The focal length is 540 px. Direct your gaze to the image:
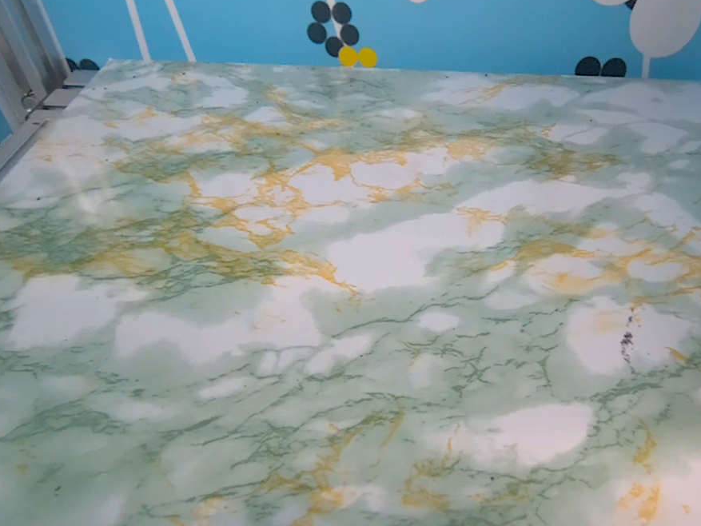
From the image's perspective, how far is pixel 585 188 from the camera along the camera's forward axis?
0.300 m

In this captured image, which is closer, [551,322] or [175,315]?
[551,322]

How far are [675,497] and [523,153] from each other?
215 millimetres

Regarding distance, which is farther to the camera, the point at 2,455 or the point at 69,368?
the point at 69,368

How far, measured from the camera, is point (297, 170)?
329 millimetres

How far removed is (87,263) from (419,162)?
0.180 metres

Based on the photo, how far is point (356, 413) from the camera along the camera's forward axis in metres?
0.206

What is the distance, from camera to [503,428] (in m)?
0.195

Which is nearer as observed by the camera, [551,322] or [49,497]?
[49,497]

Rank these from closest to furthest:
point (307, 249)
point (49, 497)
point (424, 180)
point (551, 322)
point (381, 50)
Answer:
point (49, 497) < point (551, 322) < point (307, 249) < point (424, 180) < point (381, 50)

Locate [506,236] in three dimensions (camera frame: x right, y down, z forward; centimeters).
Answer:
(8.4, -1.3, 27.4)

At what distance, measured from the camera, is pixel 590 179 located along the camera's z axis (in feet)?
1.006

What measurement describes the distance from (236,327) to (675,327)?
19.6 centimetres

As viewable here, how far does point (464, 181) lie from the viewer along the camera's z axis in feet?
1.021

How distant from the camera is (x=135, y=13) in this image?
448mm

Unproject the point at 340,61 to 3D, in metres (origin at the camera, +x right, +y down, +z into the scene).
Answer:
(-0.002, -0.147, 0.448)

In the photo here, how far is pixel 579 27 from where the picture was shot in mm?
408

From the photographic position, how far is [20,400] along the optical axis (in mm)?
226

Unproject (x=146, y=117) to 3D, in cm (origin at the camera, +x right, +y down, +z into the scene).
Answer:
(-12.4, -8.5, 38.2)

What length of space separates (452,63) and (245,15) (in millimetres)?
158

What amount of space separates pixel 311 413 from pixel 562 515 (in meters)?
0.099

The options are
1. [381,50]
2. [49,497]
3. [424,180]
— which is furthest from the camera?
[381,50]

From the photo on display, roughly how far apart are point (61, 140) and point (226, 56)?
0.468ft
